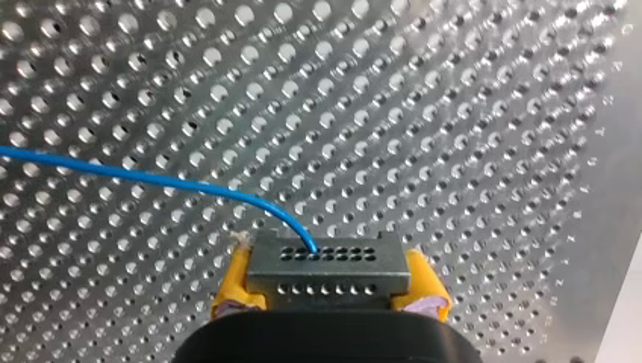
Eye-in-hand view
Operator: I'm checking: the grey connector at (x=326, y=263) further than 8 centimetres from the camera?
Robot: yes
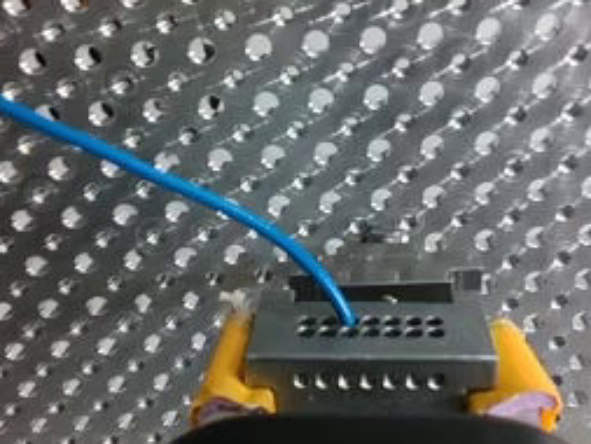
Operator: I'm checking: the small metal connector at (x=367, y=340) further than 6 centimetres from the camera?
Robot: yes
